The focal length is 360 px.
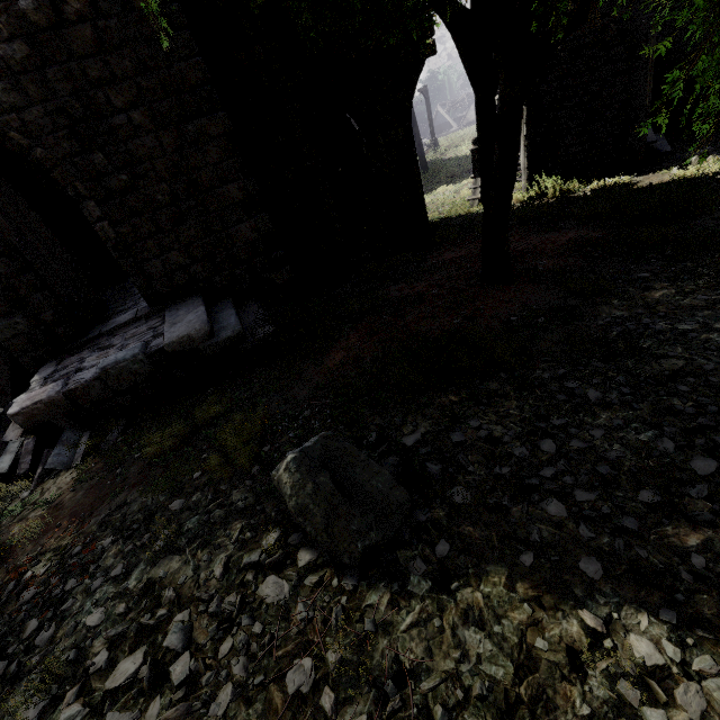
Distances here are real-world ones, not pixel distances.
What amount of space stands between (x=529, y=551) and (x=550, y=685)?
767mm

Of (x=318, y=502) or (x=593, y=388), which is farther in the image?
(x=593, y=388)

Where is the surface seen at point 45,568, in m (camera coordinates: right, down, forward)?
(-3.38, 2.25, 3.88)

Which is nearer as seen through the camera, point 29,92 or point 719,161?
point 29,92

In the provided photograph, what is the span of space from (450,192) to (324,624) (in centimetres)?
1910

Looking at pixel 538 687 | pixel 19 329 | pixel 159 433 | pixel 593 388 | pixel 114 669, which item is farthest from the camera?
pixel 19 329

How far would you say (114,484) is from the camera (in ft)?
16.2

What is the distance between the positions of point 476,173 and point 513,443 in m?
13.7

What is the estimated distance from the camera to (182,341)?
256 inches

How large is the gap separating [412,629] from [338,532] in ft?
2.59

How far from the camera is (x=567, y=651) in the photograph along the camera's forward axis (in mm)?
2107

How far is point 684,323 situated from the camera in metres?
4.38

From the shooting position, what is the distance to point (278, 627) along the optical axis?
264 centimetres

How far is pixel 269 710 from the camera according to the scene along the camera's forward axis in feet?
7.42

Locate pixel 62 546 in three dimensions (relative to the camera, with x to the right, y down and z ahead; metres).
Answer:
(-3.44, 2.15, 4.16)

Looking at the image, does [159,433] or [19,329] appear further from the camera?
[19,329]

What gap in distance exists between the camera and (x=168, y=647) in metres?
2.72

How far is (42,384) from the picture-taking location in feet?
21.7

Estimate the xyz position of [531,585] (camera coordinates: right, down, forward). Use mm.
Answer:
(1166, 1533, 2447)

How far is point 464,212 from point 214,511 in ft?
40.8

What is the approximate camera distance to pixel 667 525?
99.7 inches

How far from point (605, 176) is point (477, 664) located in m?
13.1

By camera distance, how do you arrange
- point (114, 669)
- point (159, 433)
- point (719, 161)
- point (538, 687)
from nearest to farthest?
point (538, 687) → point (114, 669) → point (159, 433) → point (719, 161)
